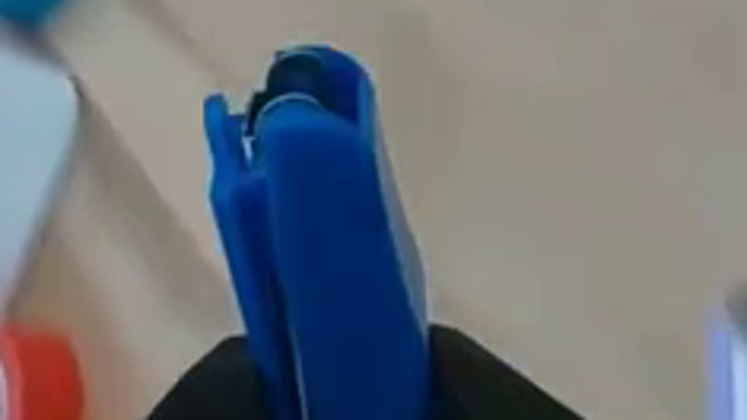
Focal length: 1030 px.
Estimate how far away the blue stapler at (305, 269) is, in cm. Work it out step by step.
True size: about 1.6 cm
Edge pixels: (233, 287), (412, 243)
Apparent size = sqrt((412 - 233)^2 + (287 - 243)^2) = 184 px
Distance = focal length * true size / apparent size = 1030 * 1.6 / 184 = 9.0 cm
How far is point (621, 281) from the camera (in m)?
0.220
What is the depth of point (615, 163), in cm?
22.7
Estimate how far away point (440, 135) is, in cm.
26.6
